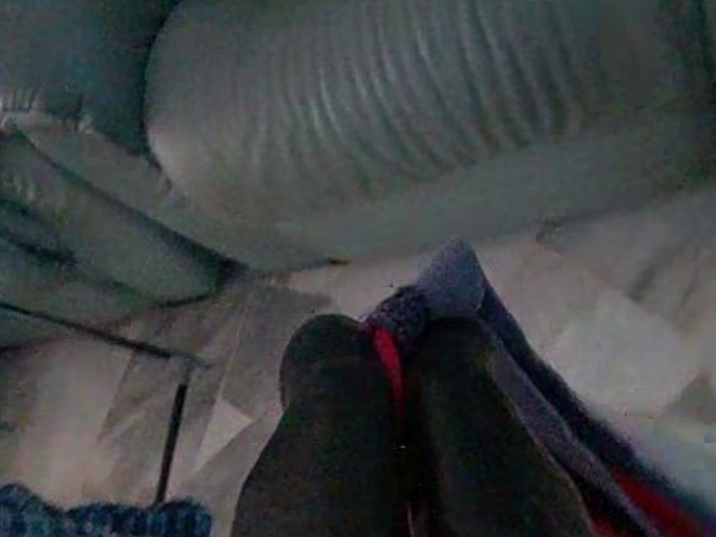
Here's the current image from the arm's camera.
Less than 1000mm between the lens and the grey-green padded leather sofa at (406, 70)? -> yes
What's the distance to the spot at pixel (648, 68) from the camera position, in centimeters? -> It's 47.8cm away.
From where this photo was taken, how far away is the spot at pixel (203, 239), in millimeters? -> It's about 893mm away.
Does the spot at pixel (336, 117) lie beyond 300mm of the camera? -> yes
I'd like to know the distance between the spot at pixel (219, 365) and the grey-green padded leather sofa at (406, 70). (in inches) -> Roughly 24.3in.
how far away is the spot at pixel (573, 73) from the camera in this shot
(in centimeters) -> Close to 49.5cm.
